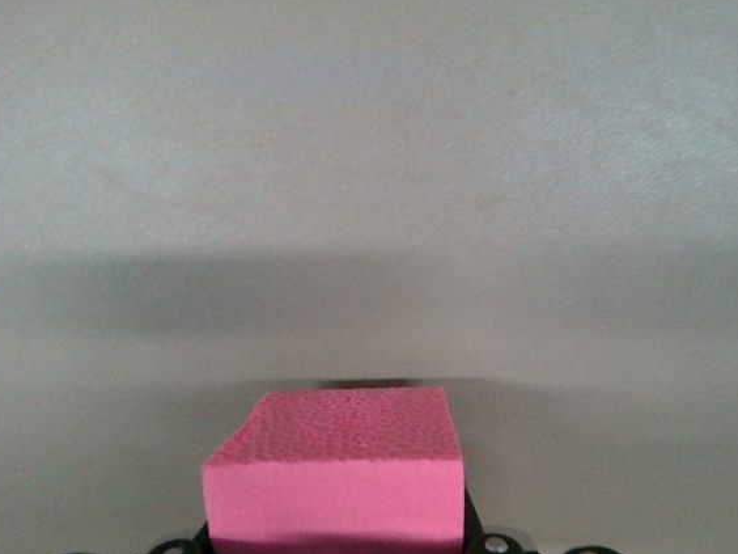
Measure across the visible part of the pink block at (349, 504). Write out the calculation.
True size ≈ 5.7 cm
Opposite edges: (206, 504), (463, 504)
Apparent size = 463 - 206 = 257 px
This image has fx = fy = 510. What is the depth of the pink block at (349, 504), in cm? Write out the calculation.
Depth = focal length × true size / apparent size = 510 × 5.7 / 257 = 11.3 cm
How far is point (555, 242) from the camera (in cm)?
17.9
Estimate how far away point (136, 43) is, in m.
0.179
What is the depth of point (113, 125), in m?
0.186
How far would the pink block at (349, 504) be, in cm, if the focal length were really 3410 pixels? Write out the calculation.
Depth = focal length × true size / apparent size = 3410 × 5.7 / 257 = 75.6 cm
